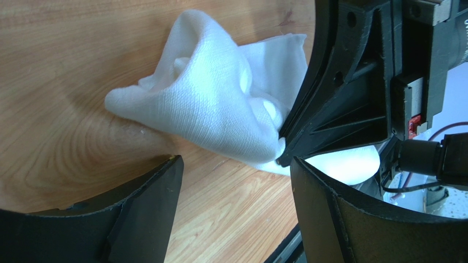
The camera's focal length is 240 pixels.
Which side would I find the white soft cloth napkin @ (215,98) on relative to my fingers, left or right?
Left

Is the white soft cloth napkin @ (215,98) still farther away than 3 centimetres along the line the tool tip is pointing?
No

